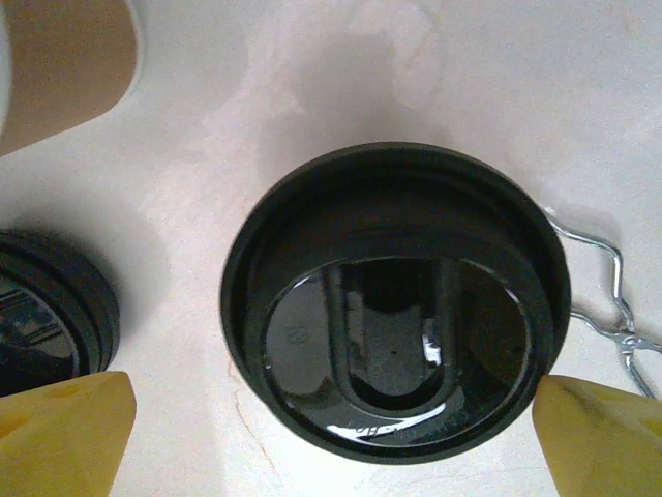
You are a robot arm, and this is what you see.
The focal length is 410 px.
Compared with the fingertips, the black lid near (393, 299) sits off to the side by 1.2 cm right.
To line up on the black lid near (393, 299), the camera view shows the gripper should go up.
